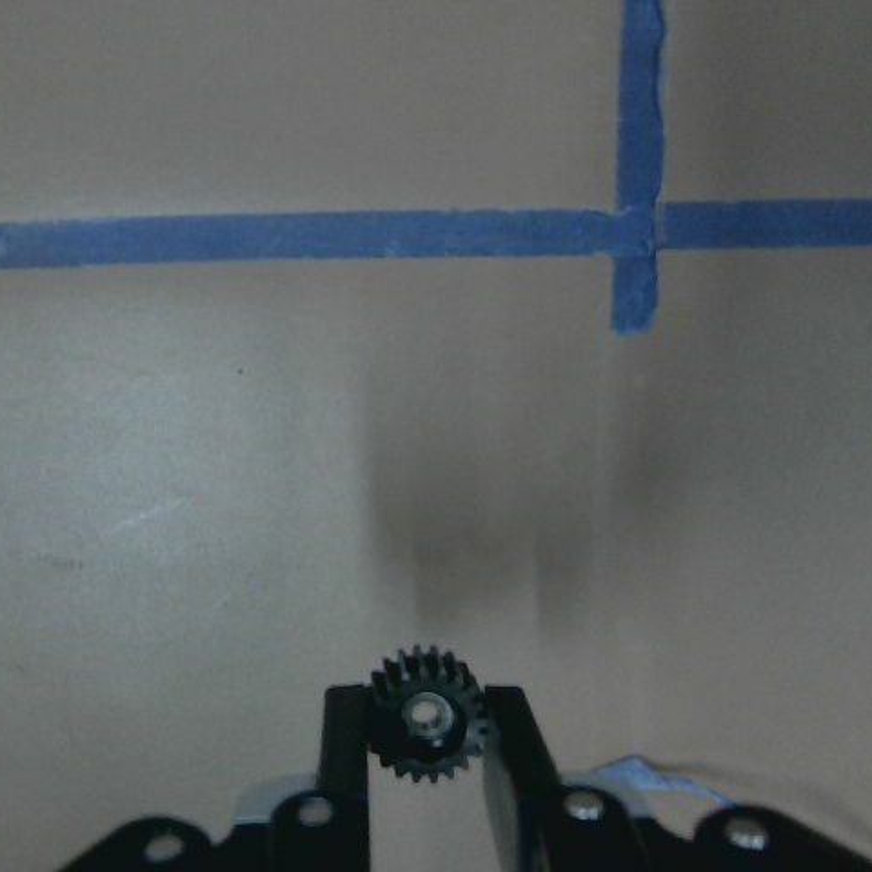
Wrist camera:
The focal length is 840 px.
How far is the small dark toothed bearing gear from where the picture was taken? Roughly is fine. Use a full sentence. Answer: In this image, the depth of the small dark toothed bearing gear is roughly 147 millimeters.
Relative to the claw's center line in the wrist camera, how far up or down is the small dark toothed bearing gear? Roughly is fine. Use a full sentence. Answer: The gripper's vertical error to the small dark toothed bearing gear, expressed in its own frame, is 10 millimeters up.
